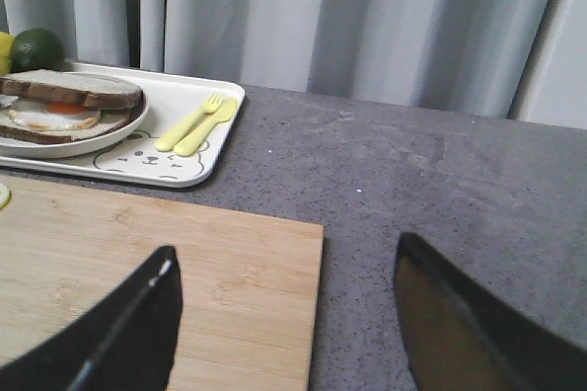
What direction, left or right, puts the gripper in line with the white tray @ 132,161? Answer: Aligning the TCP with the white tray @ 132,161 requires a shift to the left.
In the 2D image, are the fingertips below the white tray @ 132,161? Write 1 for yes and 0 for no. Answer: 1.
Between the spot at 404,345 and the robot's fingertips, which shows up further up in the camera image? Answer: In the camera image, the robot's fingertips appear further up.
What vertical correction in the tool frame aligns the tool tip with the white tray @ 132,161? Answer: In gripper coordinates, the vertical correction needed to align with the white tray @ 132,161 is 13.0 centimeters down.
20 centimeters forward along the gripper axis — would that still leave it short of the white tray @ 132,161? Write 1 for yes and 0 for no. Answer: 1
